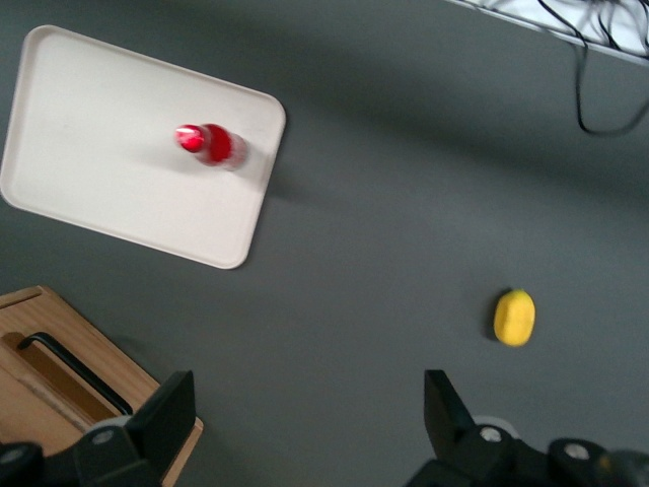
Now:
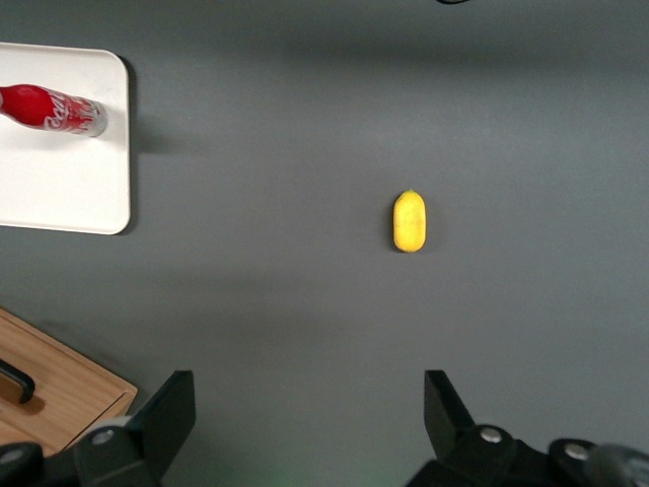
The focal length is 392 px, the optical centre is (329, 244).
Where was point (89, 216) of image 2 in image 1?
[203, 245]
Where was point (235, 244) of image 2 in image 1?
[342, 302]
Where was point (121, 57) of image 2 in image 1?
[283, 105]
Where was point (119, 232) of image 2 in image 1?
[230, 268]
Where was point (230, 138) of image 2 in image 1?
[364, 204]
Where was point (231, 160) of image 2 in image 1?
[359, 224]
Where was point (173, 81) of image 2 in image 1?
[324, 138]
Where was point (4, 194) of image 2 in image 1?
[121, 205]
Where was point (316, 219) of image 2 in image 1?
[424, 296]
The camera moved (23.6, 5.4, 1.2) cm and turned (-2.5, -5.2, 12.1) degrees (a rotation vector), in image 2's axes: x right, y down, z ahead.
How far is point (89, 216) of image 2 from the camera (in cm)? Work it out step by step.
In image 1: (203, 245)
Lens distortion: small
Corrected for the turn = (203, 245) rotated by (2.5, 5.2, -12.1) degrees = (242, 250)
Disparity in x = 242 − 89 = 153 px
Pixels from centre = 242 − 329 = -87 px
Depth = (focal length × move right − pixels from centre × move ahead) / disparity = (392 × 23.6 − (-87) × 1.2) / 153 = (9251.2 − (-104.4)) / 153 = 9355.6 / 153 = 61.1 cm
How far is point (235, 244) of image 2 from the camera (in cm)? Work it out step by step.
In image 1: (342, 302)
Lens distortion: small
Corrected for the turn = (342, 302) rotated by (2.5, 5.2, -12.1) degrees = (388, 277)
Disparity in x = 388 − 235 = 153 px
Pixels from centre = 388 − 329 = 59 px
Depth = (focal length × move right − pixels from centre × move ahead) / disparity = (392 × 23.6 − 59 × 1.2) / 153 = (9251.2 − 70.8) / 153 = 9180.4 / 153 = 60.0 cm
